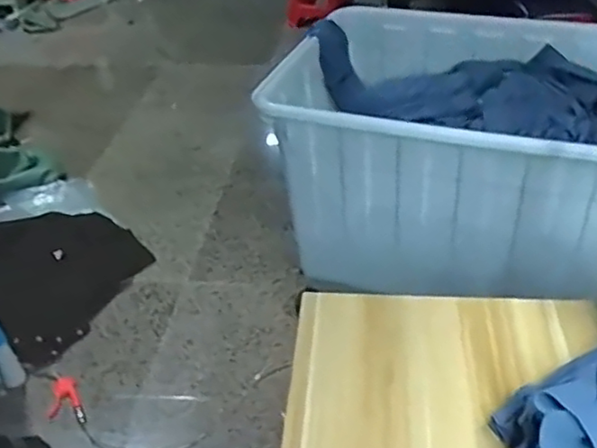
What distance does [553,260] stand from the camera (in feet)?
4.835

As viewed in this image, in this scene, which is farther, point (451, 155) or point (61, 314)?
point (61, 314)

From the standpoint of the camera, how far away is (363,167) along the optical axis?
4.909 feet

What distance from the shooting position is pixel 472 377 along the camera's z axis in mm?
900

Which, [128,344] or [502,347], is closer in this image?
[502,347]

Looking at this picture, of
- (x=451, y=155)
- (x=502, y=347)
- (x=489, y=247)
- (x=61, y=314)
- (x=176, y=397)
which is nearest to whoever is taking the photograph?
(x=502, y=347)

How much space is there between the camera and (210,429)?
1.638 metres

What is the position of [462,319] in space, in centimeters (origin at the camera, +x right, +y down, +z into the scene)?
(25.5, 14.9, 97.4)

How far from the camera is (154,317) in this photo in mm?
1935

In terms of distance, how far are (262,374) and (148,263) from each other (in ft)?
1.773

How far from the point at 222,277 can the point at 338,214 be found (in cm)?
58.9

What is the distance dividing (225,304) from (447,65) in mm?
1023

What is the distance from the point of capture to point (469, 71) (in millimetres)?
1767

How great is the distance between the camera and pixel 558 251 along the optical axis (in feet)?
4.747

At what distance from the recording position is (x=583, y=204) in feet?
4.388

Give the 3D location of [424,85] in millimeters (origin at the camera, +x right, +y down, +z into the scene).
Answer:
(344, -378, 1714)

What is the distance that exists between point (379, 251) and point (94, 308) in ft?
3.036

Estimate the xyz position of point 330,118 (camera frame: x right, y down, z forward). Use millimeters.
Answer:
(71, -230, 1379)

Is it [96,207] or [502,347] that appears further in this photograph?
[96,207]

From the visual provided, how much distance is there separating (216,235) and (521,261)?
106.4 centimetres

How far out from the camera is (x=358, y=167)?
1.499 meters

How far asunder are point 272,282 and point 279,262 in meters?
0.101

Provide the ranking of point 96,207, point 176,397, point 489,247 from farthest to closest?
point 96,207
point 176,397
point 489,247
